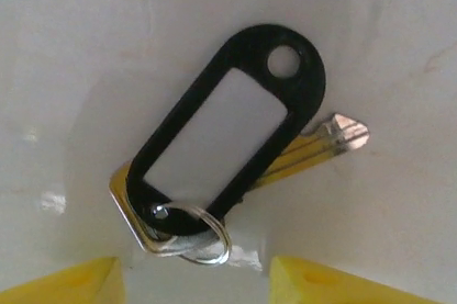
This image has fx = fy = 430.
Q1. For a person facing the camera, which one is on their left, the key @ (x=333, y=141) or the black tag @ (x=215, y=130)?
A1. The key.

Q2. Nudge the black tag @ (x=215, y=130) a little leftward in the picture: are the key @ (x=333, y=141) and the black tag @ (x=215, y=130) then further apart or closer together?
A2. Further apart.

